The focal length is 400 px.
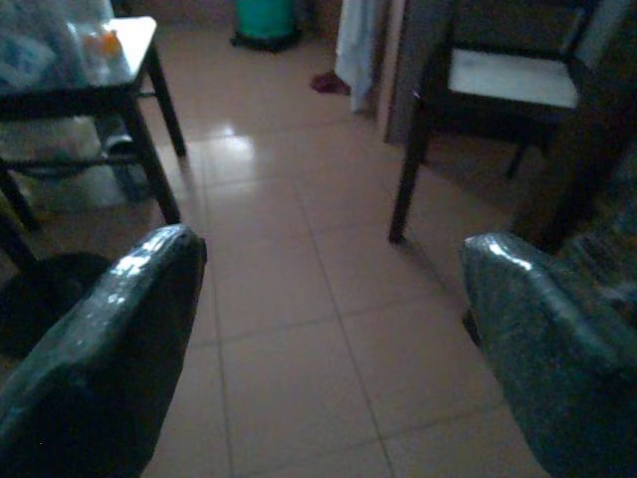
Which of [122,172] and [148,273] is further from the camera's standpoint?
[122,172]

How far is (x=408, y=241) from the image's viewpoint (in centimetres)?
106.0

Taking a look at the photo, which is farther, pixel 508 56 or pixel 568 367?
pixel 508 56

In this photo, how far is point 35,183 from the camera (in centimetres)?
102.2

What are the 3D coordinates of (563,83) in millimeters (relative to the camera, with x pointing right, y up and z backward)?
(506, 313, -828)

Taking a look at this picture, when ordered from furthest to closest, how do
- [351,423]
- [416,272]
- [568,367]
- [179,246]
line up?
[416,272] > [351,423] > [179,246] > [568,367]

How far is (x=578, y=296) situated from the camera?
66 millimetres

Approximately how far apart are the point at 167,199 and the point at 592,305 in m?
1.07

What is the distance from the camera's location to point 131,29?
1002mm

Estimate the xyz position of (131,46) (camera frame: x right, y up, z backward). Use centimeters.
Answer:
(-44.1, 44.1, -93.6)

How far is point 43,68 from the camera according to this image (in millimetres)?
763

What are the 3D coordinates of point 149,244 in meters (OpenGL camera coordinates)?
(-0.035, -0.002, -0.082)

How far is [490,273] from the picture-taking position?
86 millimetres

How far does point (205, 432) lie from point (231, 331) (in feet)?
0.69

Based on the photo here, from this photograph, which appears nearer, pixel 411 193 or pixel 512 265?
pixel 512 265

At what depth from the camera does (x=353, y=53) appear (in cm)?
131.9

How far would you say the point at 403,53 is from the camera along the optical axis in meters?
1.16

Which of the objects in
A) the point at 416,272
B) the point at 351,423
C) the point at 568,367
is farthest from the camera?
the point at 416,272

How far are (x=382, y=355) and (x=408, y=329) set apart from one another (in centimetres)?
8.7

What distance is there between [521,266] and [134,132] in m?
0.96

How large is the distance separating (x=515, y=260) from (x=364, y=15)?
1.33 metres

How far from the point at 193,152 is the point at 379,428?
997mm

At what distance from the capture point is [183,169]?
4.124 ft
